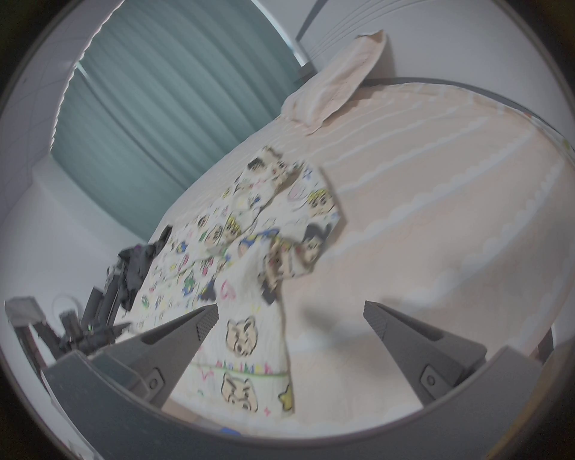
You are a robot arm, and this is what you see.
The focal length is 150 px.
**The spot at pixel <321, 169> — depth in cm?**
About 25.4 centimetres.

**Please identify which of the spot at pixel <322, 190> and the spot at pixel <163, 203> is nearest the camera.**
The spot at pixel <322, 190>, it seems.

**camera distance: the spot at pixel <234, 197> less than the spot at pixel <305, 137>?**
yes

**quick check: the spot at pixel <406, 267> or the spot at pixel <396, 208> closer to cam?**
That would be the spot at pixel <406, 267>.

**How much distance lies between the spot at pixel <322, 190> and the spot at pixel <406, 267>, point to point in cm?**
Around 12.7 centimetres.

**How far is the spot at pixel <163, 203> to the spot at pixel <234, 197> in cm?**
Around 204.9 centimetres, point to point.

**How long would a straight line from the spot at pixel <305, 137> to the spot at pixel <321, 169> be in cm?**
About 20.9 centimetres apart.

